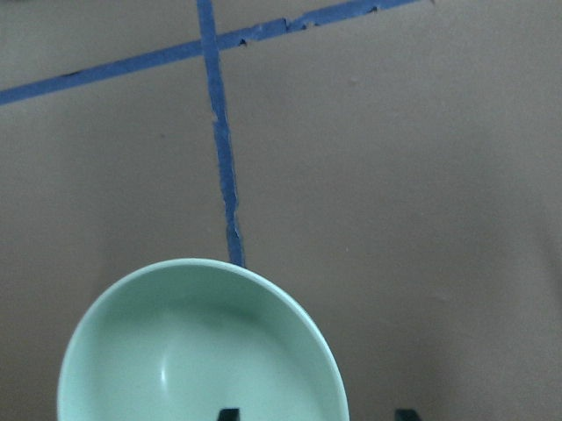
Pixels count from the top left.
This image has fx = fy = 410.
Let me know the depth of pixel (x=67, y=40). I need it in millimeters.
266 millimeters

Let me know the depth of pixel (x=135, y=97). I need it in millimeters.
254 millimeters

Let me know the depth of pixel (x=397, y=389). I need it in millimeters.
213 millimeters

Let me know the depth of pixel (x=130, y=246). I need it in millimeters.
249 millimeters

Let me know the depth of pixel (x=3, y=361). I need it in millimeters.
262 millimeters

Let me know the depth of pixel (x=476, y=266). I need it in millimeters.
208 millimeters

